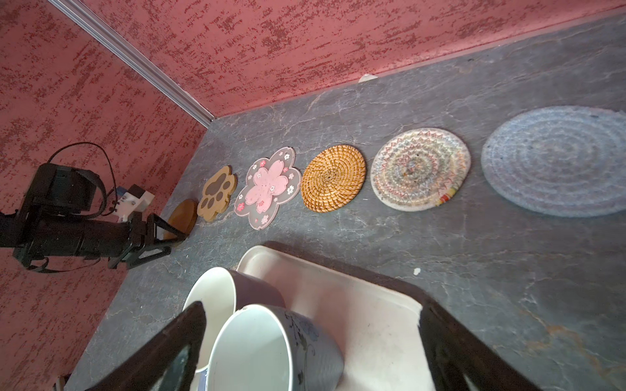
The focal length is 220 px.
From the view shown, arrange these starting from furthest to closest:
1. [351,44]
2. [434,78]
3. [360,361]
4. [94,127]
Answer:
[94,127]
[351,44]
[434,78]
[360,361]

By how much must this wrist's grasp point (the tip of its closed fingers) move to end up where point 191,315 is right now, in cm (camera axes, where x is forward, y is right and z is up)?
(-0.8, -4.5, 0.4)

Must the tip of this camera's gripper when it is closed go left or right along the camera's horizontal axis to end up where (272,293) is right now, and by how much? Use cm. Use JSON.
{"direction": "left", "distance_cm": 4.3}

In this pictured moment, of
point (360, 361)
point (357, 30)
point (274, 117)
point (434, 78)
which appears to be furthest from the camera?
point (274, 117)

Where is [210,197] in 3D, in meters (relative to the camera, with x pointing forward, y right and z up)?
(0.489, -0.218, -0.017)

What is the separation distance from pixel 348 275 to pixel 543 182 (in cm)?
19.5

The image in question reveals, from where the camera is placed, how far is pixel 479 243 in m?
0.20

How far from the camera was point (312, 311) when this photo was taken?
9.99 inches

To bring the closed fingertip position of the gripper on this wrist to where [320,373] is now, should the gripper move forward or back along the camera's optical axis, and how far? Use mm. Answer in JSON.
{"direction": "forward", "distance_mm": 72}

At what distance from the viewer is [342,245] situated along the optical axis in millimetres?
274

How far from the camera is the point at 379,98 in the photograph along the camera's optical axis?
1.149ft

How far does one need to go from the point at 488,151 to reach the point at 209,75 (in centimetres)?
61.5

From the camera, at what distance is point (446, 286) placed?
200mm

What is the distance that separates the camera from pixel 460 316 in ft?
0.61

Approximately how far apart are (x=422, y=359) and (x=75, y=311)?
77.1 cm

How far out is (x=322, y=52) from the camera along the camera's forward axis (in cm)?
40.4

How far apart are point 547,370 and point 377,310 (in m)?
0.12

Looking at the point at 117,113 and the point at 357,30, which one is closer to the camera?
the point at 357,30

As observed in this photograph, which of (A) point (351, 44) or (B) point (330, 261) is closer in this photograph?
(B) point (330, 261)

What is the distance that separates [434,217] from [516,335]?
103mm

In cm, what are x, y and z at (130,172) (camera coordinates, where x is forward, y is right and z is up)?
(61.2, -49.6, 4.5)

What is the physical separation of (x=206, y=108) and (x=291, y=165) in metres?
0.51

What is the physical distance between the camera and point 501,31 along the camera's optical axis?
11.44 inches

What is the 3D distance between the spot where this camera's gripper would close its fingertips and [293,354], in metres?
0.07

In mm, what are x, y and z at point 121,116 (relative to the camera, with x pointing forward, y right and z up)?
(591, -504, 184)

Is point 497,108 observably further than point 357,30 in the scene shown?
No

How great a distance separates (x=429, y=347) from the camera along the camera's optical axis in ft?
0.28
